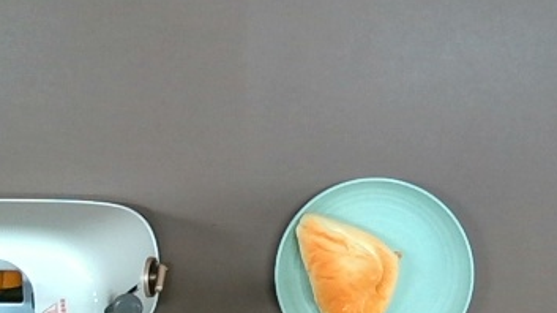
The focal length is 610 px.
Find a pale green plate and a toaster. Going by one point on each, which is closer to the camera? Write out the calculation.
Pale green plate: at (390, 209), depth ≈ 61.5 cm
Toaster: at (81, 258), depth ≈ 47.8 cm
Comparison: 47.8 < 61.5
Closer to the camera: toaster
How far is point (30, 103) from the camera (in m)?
0.609
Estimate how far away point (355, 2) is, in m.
0.599
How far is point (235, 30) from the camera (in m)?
0.602
